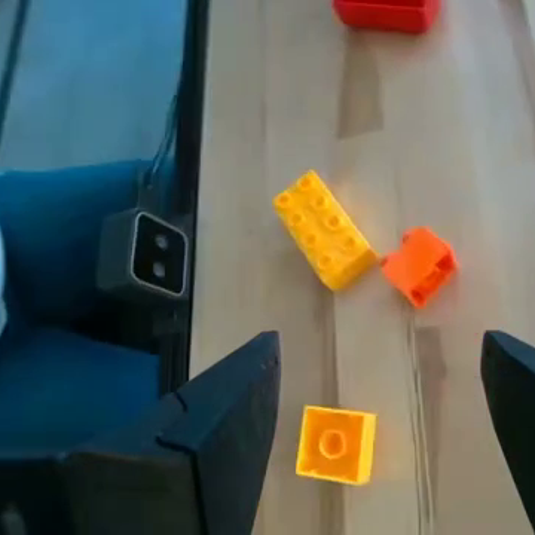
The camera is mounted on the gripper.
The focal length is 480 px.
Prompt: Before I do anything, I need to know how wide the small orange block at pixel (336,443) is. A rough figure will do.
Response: approximately 3 cm

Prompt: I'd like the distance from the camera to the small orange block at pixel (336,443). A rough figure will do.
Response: approximately 23 cm

